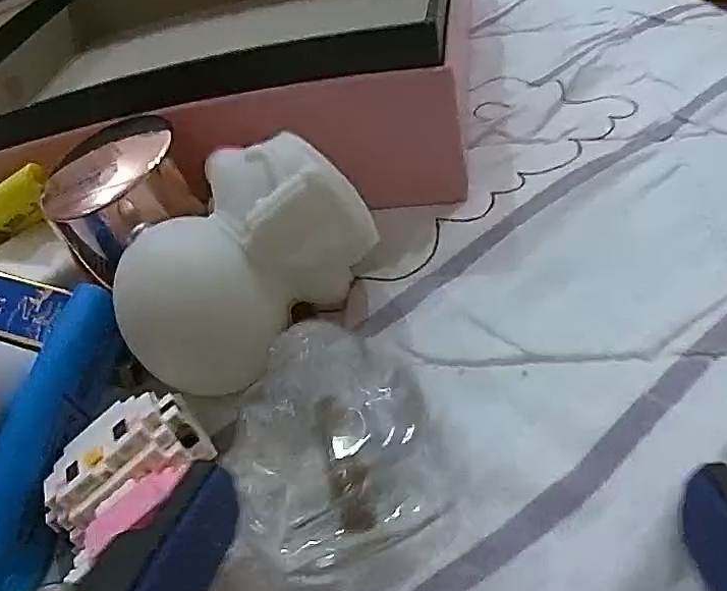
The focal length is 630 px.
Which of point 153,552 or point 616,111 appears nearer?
point 153,552

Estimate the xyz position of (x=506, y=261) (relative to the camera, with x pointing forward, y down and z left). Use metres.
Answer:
(0.168, -0.009, -0.039)

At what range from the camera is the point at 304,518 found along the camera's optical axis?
0.421 feet

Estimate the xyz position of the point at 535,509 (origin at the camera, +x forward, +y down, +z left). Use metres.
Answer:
(0.118, 0.043, -0.034)

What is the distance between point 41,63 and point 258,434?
1.116 feet

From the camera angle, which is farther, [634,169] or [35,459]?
[634,169]

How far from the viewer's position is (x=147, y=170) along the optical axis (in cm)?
15.7

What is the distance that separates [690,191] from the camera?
0.563 feet

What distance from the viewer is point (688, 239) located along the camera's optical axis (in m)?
0.159

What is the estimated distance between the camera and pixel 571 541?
111 millimetres

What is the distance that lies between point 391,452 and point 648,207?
10.6cm

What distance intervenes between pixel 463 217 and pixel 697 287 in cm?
7.1

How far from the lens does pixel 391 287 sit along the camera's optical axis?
0.172m

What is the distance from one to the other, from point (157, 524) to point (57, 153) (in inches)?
5.97

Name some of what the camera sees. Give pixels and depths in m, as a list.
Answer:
- box (266, 115): 0.178 m
- bed (673, 237): 0.160 m

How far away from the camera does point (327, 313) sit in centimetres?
16.9

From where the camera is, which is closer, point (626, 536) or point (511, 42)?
point (626, 536)

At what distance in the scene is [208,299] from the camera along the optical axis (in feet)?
0.463
